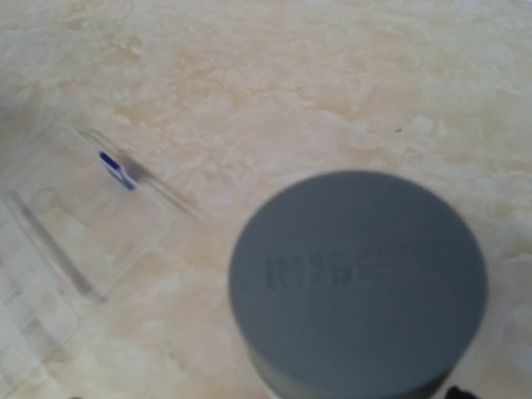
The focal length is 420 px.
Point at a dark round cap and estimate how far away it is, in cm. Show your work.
Pixel: (357, 274)
Opposite edges: (229, 285), (486, 285)
Span in the image = 486 - 229 = 257 px
True span ~ 4.9 cm
Distance from the camera = focal length * true span / span in the image = 420 * 4.9 / 257 = 8.0 cm
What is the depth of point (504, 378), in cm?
15.4
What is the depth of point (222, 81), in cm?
30.5
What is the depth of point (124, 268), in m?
0.217
